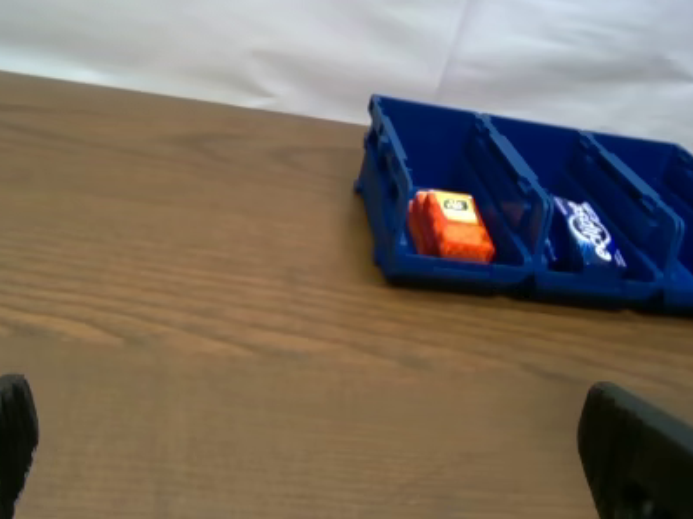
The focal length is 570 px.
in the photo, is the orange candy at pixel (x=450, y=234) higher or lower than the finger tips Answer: higher
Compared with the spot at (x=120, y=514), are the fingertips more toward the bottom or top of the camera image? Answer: top
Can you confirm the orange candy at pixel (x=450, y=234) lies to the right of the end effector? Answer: yes
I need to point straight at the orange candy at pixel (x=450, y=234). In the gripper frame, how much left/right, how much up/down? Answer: 88 mm to the right; 115 mm down
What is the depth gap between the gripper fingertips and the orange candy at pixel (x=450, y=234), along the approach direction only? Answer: 273 mm
